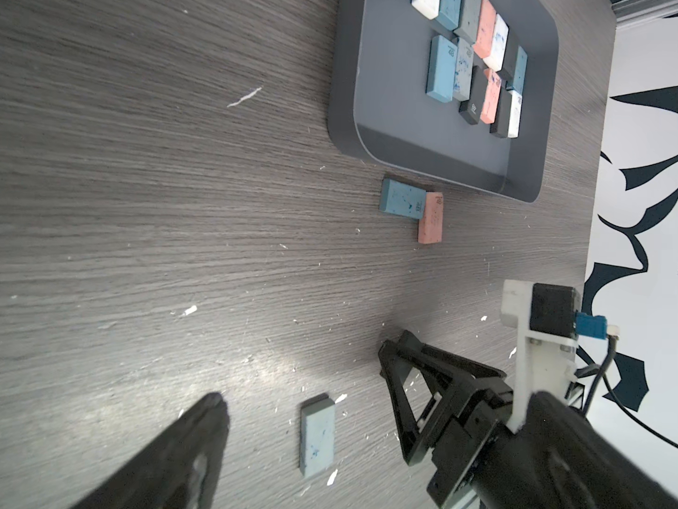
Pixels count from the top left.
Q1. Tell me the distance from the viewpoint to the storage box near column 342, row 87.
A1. It's about 18.9 cm away.

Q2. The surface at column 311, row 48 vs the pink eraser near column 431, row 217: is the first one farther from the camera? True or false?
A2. False.

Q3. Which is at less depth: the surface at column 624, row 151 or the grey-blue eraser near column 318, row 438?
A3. The grey-blue eraser near column 318, row 438 is in front.

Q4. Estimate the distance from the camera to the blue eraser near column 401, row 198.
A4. The camera is 25.0 cm from the blue eraser near column 401, row 198.

